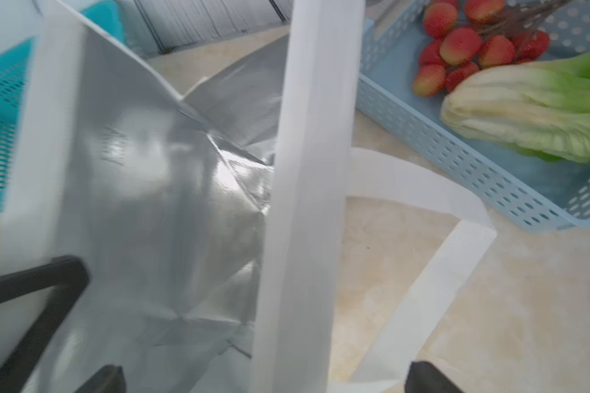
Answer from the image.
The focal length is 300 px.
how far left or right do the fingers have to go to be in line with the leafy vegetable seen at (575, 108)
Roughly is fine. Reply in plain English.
That's 30 centimetres right.
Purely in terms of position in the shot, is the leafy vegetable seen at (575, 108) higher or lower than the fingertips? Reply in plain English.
In the shot, the leafy vegetable seen at (575, 108) appears higher than the fingertips.
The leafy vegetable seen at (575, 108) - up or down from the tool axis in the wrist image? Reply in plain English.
Move up in the image.
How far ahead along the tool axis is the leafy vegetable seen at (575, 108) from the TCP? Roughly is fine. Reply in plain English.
I'd say 23 centimetres.
